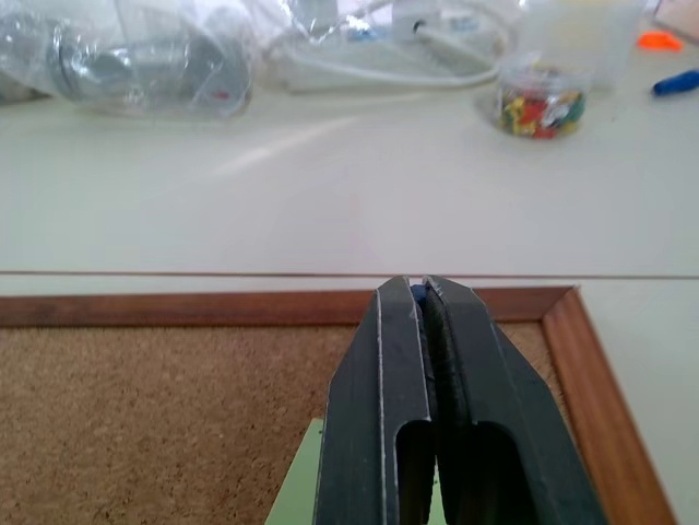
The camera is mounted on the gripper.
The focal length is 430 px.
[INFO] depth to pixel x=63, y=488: 135 millimeters
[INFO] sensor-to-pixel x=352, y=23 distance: 325 millimeters
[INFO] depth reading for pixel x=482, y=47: 326 millimeters
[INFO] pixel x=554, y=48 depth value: 302 millimeters
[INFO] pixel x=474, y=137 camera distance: 288 millimeters
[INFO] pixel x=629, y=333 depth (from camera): 169 millimeters
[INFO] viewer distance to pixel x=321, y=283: 202 millimeters
